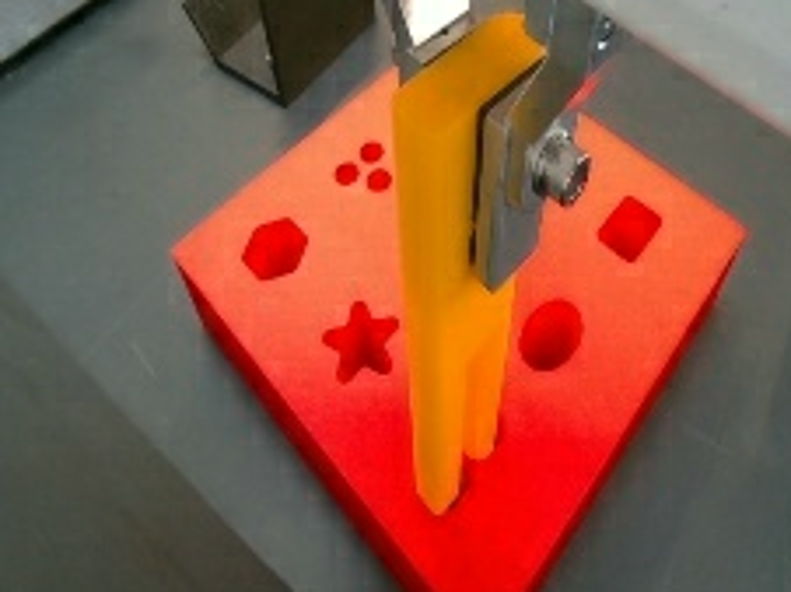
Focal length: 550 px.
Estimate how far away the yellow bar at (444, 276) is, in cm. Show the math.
Real size ≈ 13.3 cm
Edge pixels: (420, 489), (472, 33)
Size in the image = √((472 − 420)² + (489 − 33)²) = 459 px
Depth = focal length × real size ÷ size in the image = 550 × 13.3 ÷ 459 = 15.9 cm
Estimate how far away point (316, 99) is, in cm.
44.1
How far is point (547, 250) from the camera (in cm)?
29.8
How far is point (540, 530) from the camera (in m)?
0.228
